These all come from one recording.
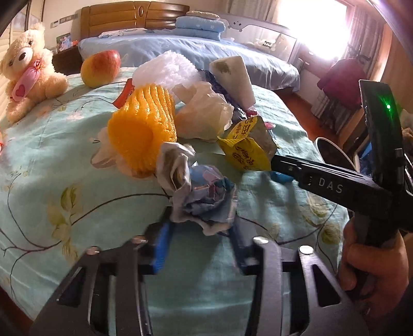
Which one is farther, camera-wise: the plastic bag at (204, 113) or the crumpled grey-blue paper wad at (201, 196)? The plastic bag, by depth.
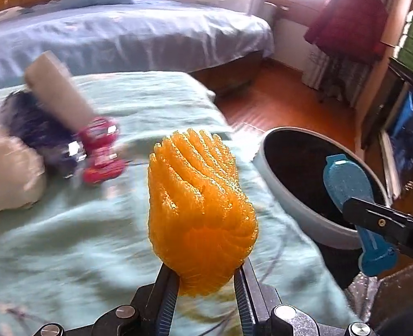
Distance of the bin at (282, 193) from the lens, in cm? The bin at (282, 193) sits about 24.9 cm away.
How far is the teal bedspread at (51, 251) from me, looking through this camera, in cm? Close to 14.1 cm.
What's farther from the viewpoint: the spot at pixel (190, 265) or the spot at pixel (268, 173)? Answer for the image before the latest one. Looks like the spot at pixel (268, 173).
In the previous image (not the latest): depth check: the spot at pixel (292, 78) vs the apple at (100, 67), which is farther The spot at pixel (292, 78) sits farther back.
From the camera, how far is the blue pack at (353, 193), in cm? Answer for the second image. Looks like 17.8 cm.
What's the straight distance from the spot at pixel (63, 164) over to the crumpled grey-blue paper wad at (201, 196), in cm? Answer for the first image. Around 15.9 cm, point to point.
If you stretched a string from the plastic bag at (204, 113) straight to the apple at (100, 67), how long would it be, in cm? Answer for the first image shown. Around 24.8 cm.
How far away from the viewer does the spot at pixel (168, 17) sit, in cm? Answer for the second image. 77.7 cm.
